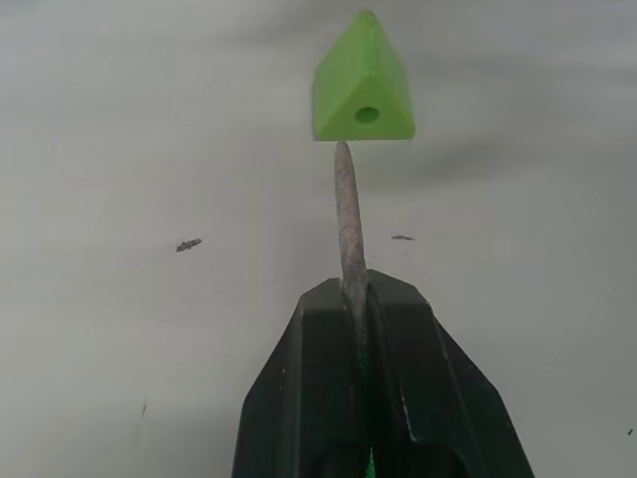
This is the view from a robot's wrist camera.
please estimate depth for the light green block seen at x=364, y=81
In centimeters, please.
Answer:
14.4 cm
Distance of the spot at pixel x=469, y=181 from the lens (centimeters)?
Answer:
15.5 cm
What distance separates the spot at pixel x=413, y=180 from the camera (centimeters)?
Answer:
15.5 cm
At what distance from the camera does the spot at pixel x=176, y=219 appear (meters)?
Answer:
0.149 m
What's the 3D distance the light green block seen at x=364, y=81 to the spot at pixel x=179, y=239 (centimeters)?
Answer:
7.2 cm
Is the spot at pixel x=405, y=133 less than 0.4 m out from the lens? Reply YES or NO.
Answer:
YES
